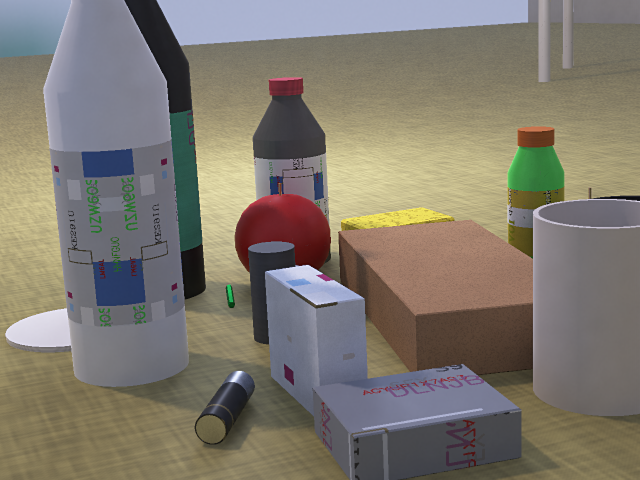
**Question:** What is the range offset of the spot at x=514, y=87 behind the spot at x=178, y=113?
A: 62 in
B: 20 in
C: 109 in
D: 35 in
**Answer:** A

**Question:** What is the range offset of the spot at x=182, y=229 behind the battery at x=224, y=408?
A: 10 in
B: 6 in
**Answer:** A

**Question:** What is the range offset of the spot at x=282, y=167 behind the box at x=313, y=332?
A: 13 in
B: 21 in
C: 36 in
**Answer:** A

**Question:** distance the battery at x=224, y=408 and the spot at x=282, y=167
A: 25 in
B: 14 in
C: 45 in
D: 79 in
**Answer:** B

**Question:** quick check: the spot at x=611, y=331 or the spot at x=161, y=332 closer to cam?
A: the spot at x=161, y=332
B: the spot at x=611, y=331
**Answer:** B

**Question:** Find the distance between the spot at x=69, y=179 and the camera.
A: 25 in
B: 43 in
**Answer:** A

**Question:** distance the spot at x=514, y=87 and the box at x=313, y=332
A: 75 in
B: 31 in
C: 116 in
D: 48 in
**Answer:** A

